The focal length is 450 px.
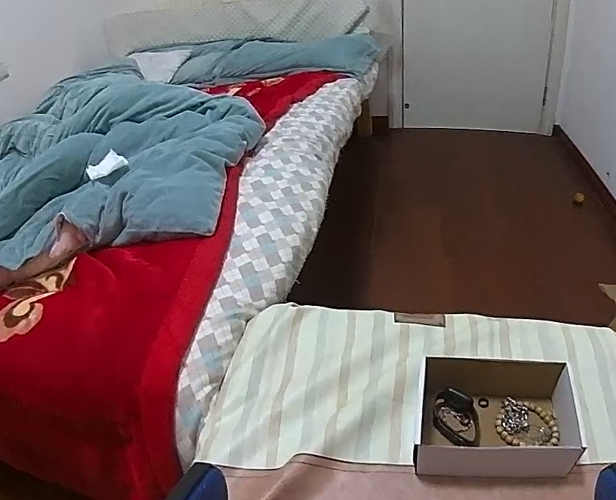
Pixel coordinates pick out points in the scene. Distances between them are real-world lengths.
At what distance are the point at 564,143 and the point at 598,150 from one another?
447 mm

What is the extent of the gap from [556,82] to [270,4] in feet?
5.121

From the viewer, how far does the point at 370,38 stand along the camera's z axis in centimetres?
196.4

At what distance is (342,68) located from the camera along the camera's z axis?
1744 millimetres

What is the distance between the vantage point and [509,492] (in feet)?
1.307

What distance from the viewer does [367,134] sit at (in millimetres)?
2413

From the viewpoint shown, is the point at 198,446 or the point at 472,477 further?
the point at 198,446

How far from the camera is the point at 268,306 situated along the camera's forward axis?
0.740 m

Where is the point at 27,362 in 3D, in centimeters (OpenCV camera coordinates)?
(-46.6, 14.9, 61.5)

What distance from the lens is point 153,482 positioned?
57.8cm

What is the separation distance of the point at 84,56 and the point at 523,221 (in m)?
2.627

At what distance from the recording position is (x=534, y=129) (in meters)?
2.302

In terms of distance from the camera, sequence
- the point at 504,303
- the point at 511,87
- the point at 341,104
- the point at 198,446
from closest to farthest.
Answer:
1. the point at 198,446
2. the point at 504,303
3. the point at 341,104
4. the point at 511,87

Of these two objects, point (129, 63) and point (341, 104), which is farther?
point (129, 63)

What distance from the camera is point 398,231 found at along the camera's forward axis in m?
1.619

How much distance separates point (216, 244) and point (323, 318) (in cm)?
25.2

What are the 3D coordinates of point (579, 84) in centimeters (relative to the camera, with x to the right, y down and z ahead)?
(127.7, -90.1, 185.7)

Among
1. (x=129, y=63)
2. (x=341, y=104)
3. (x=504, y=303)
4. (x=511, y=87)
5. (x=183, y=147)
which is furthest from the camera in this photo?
(x=511, y=87)

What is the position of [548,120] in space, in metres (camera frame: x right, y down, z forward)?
(1.308, -0.798, 2.238)

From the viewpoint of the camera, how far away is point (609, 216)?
157.2 cm

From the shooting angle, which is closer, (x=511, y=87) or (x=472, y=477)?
(x=472, y=477)

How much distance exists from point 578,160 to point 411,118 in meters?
0.947

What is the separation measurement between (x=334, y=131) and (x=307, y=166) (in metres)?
0.298
